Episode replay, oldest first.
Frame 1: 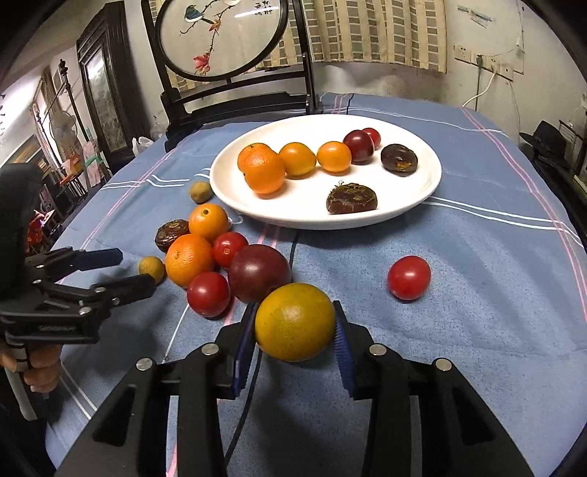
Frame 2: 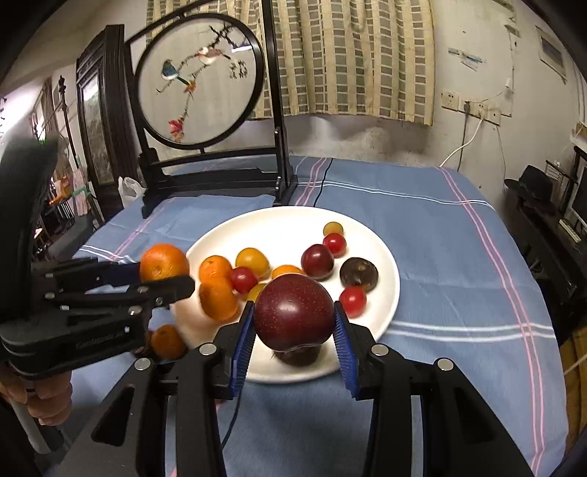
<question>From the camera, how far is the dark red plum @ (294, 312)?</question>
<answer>3.8 inches.</answer>
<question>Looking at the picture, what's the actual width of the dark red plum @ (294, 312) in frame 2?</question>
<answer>1.5 inches.</answer>
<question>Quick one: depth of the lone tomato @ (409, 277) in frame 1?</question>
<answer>5.0 inches.</answer>
